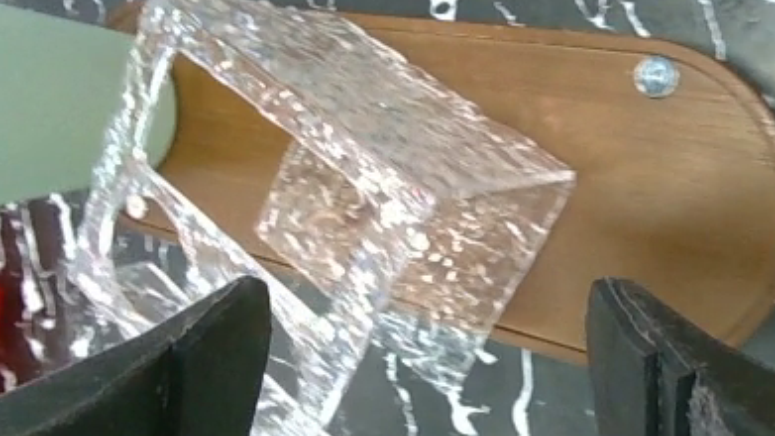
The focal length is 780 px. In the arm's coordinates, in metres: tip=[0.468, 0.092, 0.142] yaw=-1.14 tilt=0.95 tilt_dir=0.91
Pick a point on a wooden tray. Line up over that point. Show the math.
Wooden tray: pixel (686, 207)
Spot straight below the gripper: (606, 240)
Error right in the image ≈ 0.023 m
Error up in the image ≈ 0.011 m
Image right, in the arm's axes = (cos(yaw), sin(yaw)) = (cos(-1.14), sin(-1.14)) = (0.418, -0.909)
Image up, in the arm's axes = (-sin(yaw), cos(yaw)) = (0.909, 0.418)
Move = error right * image right + error up * image up = 0.023 * (0.418, -0.909) + 0.011 * (0.909, 0.418) = (0.020, -0.016) m
Goal = tip + move = (0.468, 0.092) + (0.020, -0.016) = (0.488, 0.076) m
Length of the move = sqrt(0.020^2 + (-0.016)^2) = 0.026 m
Lined up before moving (within 0.02 m)? 0.026 >= 0.02, so no
